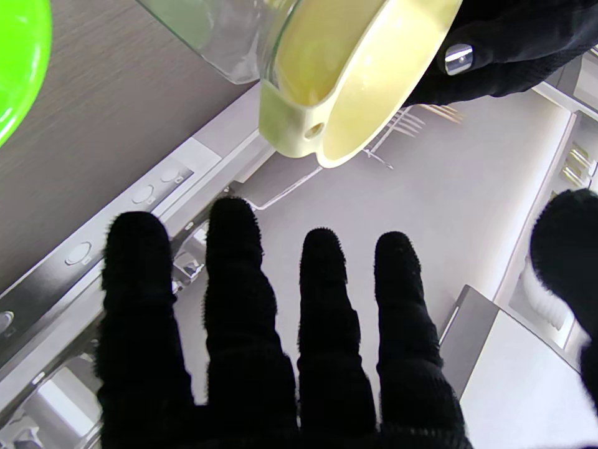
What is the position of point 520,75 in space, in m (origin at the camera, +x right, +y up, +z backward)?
(0.145, 0.097, -0.214)

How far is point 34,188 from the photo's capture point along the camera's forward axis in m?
0.315

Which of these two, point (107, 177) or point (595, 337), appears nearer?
point (595, 337)

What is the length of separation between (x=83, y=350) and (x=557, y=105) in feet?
2.839

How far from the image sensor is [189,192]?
0.470 metres

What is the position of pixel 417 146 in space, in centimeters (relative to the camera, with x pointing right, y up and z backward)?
(19.1, 12.6, -54.0)

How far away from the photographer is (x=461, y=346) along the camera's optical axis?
438 millimetres

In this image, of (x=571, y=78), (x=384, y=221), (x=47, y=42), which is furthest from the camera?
(x=571, y=78)

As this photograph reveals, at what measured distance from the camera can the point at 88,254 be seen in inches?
16.58

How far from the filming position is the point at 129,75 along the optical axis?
306mm

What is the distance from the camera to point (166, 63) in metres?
0.337

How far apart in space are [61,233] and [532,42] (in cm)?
47.5

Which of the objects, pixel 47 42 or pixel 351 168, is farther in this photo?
pixel 351 168

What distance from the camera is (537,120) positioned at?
608 mm

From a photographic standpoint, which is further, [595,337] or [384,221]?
[384,221]

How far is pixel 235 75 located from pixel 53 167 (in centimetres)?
23.9

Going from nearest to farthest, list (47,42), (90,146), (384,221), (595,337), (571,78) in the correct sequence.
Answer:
1. (595,337)
2. (47,42)
3. (90,146)
4. (384,221)
5. (571,78)

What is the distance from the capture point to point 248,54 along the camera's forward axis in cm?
16.0

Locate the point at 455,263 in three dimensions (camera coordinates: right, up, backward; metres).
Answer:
(0.229, -0.057, -0.487)

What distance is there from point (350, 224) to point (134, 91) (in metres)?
0.307

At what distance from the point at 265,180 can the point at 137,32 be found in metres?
0.246

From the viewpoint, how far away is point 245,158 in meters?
0.494

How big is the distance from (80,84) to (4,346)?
30.3 centimetres
